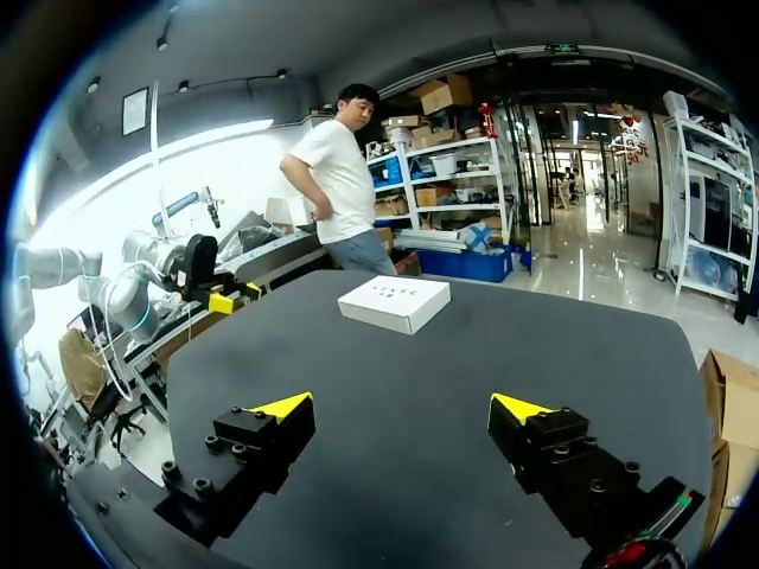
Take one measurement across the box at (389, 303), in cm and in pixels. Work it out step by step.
Physical size ≈ 23.0 cm
Opposite edges: (339, 297), (441, 310)
Size in pixels = √((441 - 339)² + (310 - 297)²) = 103 px
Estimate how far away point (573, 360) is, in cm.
29.2
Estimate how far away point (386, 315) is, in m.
0.467
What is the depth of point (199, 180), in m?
2.117
